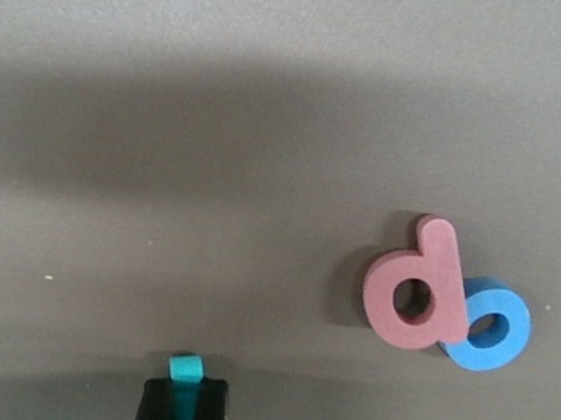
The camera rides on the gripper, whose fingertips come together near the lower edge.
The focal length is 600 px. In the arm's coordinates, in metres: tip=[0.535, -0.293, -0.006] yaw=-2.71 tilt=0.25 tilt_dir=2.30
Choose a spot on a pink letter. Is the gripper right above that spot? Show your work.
Pink letter: pixel (413, 298)
Spot straight below the gripper: (183, 415)
Error right in the picture ≈ 0.062 m
Error up in the picture ≈ 0.032 m
Picture right, in the arm's axes = (cos(yaw), sin(yaw)) = (cos(-2.71), sin(-2.71)) = (-0.908, -0.418)
Picture up, in the arm's axes = (-sin(yaw), cos(yaw)) = (0.418, -0.908)
Move = error right · picture right + error up · picture up = 0.062 · (-0.908, -0.418) + 0.032 · (0.418, -0.908) = (-0.043, -0.055) m
Goal = tip + move = (0.535, -0.293) + (-0.043, -0.055) = (0.492, -0.348) m
Length of the move = √((-0.043)² + (-0.055)²) = 0.070 m
Lined up (within 0.02 m)? 0.070 ≥ 0.02, so no
